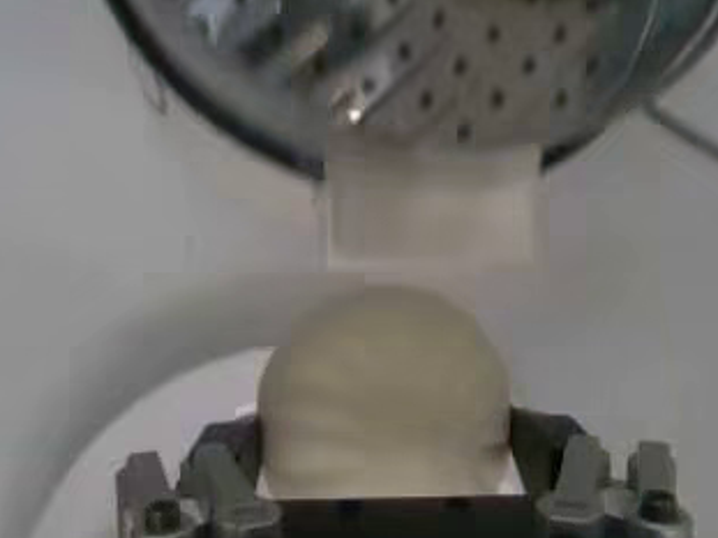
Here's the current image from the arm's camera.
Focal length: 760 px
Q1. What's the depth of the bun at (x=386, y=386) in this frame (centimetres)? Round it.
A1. roughly 23 cm

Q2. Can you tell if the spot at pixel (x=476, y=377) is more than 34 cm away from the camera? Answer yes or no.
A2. no

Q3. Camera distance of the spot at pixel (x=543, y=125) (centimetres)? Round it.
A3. roughly 36 cm

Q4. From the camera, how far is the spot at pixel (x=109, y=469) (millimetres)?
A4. roughly 426 mm

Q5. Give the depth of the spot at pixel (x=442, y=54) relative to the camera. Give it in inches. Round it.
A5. roughly 14 in

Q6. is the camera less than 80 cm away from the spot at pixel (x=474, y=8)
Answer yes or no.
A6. yes

